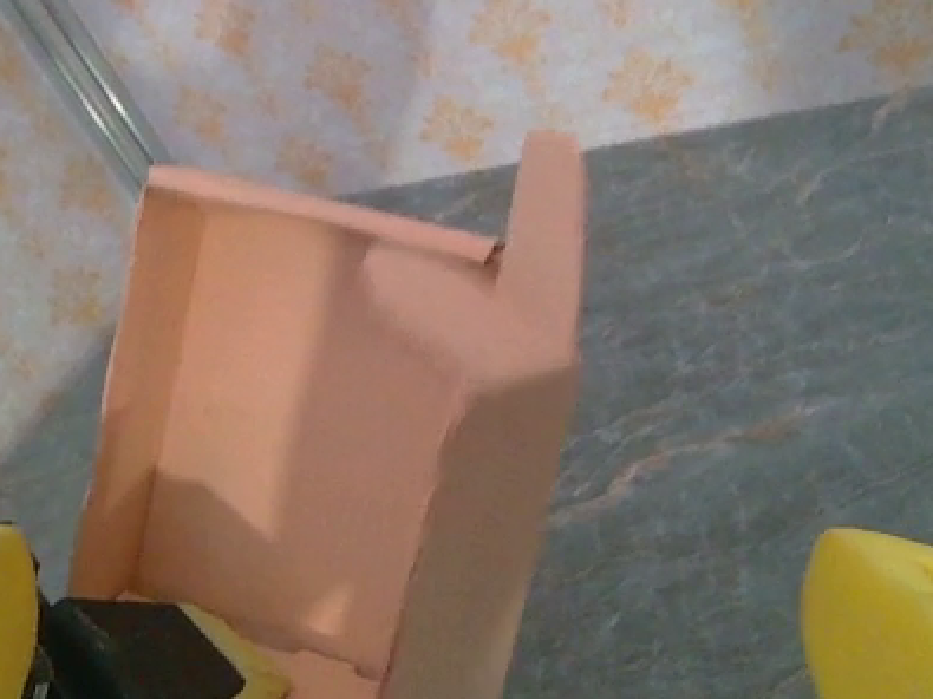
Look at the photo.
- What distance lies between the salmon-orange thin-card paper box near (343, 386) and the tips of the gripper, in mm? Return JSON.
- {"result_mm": 188}
